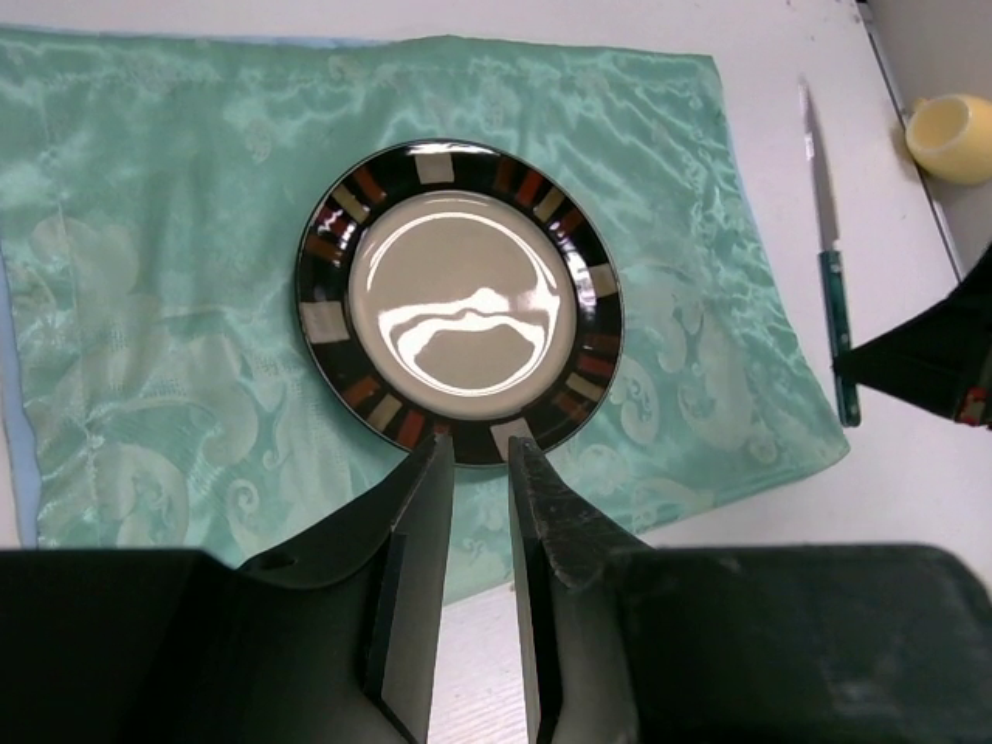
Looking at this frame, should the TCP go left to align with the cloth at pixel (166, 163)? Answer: yes
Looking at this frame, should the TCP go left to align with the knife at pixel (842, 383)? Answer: no
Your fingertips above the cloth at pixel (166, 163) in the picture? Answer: No.
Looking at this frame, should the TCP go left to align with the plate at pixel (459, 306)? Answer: yes
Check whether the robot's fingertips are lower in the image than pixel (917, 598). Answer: No.
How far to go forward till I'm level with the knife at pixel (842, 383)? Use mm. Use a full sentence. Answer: Counting only the direction the gripper points, the knife at pixel (842, 383) is ahead of the jaw tips by 153 mm.
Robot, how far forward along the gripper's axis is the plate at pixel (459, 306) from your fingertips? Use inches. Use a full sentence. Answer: The forward distance from the fingertips along the tool axis to the plate at pixel (459, 306) is 8.3 in.
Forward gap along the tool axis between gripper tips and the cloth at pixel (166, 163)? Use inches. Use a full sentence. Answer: The gripper's remaining advance to be level with the cloth at pixel (166, 163) is 9.7 in.
